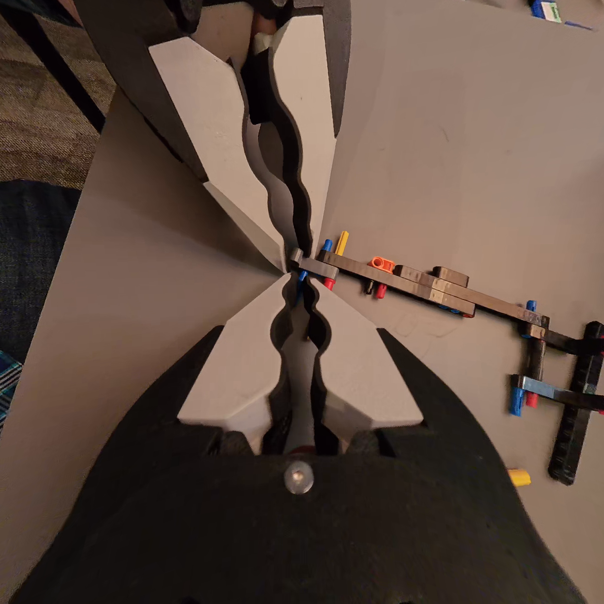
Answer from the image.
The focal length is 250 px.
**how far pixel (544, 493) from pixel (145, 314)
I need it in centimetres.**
It's about 25.0 centimetres.

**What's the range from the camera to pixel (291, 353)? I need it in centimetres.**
Somewhere near 14.7 centimetres.

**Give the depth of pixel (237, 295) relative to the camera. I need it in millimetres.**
Looks like 150 millimetres.

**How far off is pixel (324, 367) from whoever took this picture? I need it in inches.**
Looks like 3.1 inches.

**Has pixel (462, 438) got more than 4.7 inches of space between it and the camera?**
no

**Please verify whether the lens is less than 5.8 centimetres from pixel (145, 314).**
no

